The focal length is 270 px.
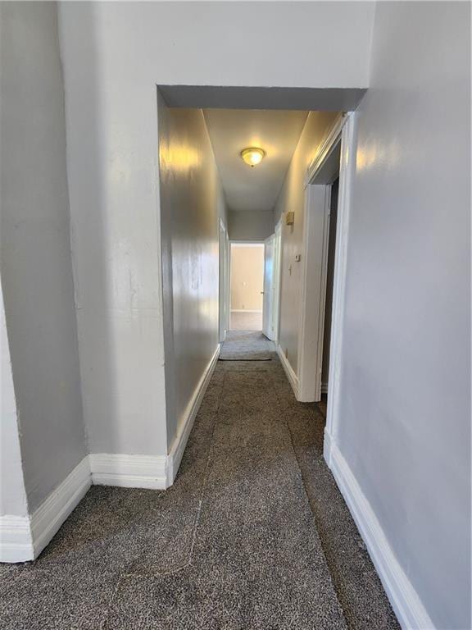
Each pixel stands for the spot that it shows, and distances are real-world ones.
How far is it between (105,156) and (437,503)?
5.75ft

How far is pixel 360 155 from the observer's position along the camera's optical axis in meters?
1.28

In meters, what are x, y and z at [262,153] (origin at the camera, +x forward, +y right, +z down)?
(2.97, 0.29, -1.76)

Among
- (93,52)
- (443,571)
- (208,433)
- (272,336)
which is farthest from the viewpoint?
(272,336)

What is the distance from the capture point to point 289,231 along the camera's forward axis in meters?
3.27

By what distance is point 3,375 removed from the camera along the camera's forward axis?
3.14ft

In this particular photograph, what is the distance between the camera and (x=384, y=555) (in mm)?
967

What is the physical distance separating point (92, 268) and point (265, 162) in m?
2.76

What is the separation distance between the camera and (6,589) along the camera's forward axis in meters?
0.94

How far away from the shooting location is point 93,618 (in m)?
0.86

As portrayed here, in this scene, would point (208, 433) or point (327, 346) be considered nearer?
point (208, 433)

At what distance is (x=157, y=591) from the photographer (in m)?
0.94

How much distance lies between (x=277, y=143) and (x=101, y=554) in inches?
132

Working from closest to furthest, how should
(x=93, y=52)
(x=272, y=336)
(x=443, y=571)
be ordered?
1. (x=443, y=571)
2. (x=93, y=52)
3. (x=272, y=336)

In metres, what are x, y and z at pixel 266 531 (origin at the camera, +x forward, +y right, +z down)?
(1.17, 0.13, 0.93)

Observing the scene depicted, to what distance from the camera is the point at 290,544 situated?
3.65ft

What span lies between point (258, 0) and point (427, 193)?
1101 mm

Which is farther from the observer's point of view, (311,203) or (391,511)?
(311,203)

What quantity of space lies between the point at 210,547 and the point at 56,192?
161 centimetres

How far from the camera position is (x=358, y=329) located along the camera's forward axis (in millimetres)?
1278

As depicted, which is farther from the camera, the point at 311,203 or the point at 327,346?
the point at 327,346

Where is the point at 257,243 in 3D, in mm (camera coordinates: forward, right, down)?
(5730, 457, -1509)

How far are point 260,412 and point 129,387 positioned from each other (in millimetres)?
1219
